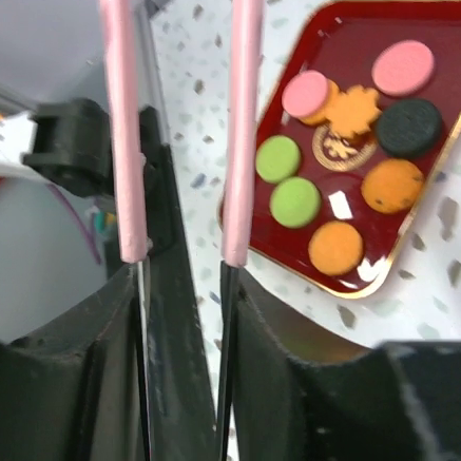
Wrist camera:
gripper tip distance to the green cookie at (x=277, y=157) - 26.0 cm
the red tray at (x=341, y=41) offset from gripper (L/R) - right: 14.3 cm
the red tray at (x=341, y=41) depth estimate - 38.3 cm
